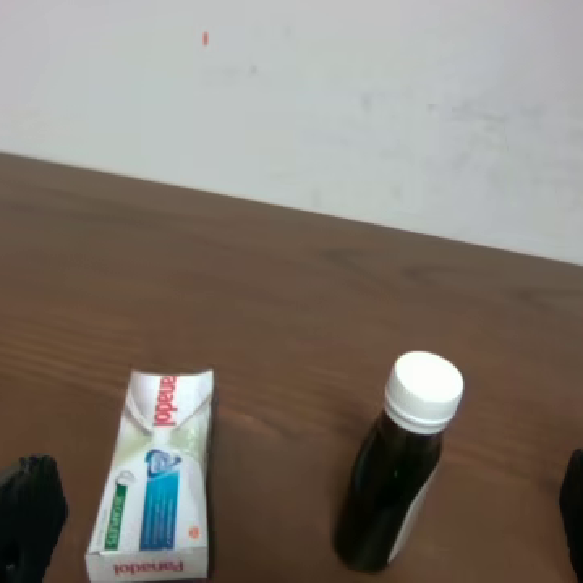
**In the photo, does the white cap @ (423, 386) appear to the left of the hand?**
No.

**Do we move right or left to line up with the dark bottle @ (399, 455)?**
Relative to my fingers, the dark bottle @ (399, 455) is on my right.

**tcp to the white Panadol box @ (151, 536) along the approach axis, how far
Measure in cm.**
Along where the gripper points, the separation between its tips and the white Panadol box @ (151, 536) is 8.6 centimeters.

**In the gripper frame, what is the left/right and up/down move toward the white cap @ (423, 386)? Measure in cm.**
The alignment correction needed for the white cap @ (423, 386) in gripper coordinates is 5.0 centimeters right and 5.5 centimeters down.

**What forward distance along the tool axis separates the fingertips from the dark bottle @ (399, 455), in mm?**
Along the tool axis, the dark bottle @ (399, 455) sits beyond the tool tip by 98 millimeters.

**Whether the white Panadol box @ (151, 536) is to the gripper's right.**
No.

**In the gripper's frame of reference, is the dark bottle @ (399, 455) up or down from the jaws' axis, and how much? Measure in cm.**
The up/down move of the end effector in its own frame that lines it up with the dark bottle @ (399, 455) is 8.7 centimeters down.

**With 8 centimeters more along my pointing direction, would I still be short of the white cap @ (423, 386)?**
Yes.

